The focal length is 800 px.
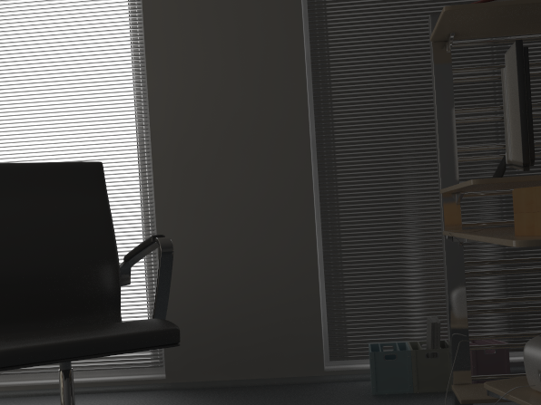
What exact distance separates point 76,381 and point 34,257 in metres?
1.81

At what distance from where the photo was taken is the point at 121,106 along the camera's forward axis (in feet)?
14.1

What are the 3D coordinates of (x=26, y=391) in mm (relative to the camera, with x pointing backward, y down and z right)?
(-4093, 964, -1237)

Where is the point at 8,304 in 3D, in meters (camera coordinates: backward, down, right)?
(-2.45, 0.31, -0.79)

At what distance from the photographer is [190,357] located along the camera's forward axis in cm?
403

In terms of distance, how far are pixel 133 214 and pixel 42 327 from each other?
1789 mm

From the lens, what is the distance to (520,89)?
7.95 ft

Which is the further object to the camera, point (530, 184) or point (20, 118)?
point (20, 118)

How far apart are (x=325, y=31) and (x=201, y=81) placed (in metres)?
0.67

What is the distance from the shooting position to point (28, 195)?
8.45ft

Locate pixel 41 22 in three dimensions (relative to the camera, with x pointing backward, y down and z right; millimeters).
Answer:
(-4336, -959, -1217)

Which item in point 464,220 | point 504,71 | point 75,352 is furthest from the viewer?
point 464,220

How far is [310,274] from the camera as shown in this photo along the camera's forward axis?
398cm

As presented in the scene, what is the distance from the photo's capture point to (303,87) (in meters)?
4.00

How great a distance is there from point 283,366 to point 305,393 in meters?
0.30

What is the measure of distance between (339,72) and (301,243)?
878 millimetres

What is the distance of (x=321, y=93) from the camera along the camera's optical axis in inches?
160

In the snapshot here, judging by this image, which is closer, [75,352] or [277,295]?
[75,352]

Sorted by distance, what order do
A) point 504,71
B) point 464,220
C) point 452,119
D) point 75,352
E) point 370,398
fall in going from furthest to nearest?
point 464,220 → point 370,398 → point 452,119 → point 504,71 → point 75,352

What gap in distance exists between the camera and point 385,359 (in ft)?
12.6

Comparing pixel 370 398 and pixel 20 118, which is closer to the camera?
pixel 370 398

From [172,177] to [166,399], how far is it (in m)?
1.09

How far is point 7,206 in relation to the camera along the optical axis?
2.53 meters
